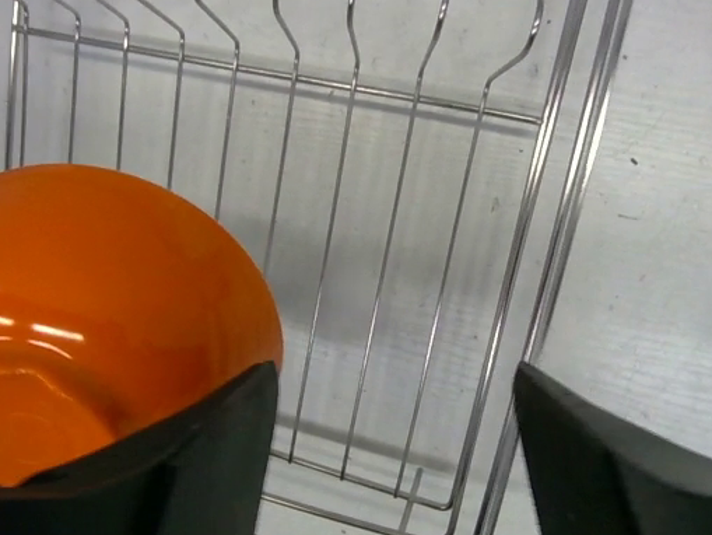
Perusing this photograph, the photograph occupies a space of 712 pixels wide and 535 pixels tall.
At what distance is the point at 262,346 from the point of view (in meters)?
0.168

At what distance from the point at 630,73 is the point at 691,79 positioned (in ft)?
0.087

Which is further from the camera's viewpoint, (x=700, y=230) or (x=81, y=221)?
(x=700, y=230)

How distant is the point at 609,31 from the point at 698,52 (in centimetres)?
4.1

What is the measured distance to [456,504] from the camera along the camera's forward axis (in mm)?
264

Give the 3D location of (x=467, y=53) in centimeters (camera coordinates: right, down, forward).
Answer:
(5.4, -10.2, 26.5)

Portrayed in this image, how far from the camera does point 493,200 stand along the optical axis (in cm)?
26.9

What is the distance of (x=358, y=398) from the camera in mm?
300

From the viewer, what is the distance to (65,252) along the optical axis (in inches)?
5.50

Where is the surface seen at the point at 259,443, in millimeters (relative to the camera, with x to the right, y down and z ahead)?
(-20, 36, 113)

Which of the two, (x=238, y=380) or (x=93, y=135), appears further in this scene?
(x=93, y=135)

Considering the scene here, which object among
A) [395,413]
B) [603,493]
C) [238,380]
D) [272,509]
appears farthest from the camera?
[272,509]

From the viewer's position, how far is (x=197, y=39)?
0.305 metres

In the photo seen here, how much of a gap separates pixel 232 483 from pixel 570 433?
0.060m

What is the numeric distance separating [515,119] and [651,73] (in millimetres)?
68

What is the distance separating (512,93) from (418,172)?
5.8 cm

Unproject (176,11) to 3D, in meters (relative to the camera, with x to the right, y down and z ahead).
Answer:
(-0.095, -0.136, 0.306)

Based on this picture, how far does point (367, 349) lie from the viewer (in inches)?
11.61

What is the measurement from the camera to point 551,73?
0.838ft

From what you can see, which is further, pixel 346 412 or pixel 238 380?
pixel 346 412

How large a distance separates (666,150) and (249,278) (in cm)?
19.8

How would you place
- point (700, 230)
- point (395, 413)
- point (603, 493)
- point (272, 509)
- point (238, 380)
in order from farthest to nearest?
point (272, 509)
point (395, 413)
point (700, 230)
point (238, 380)
point (603, 493)

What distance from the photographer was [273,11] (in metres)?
0.290
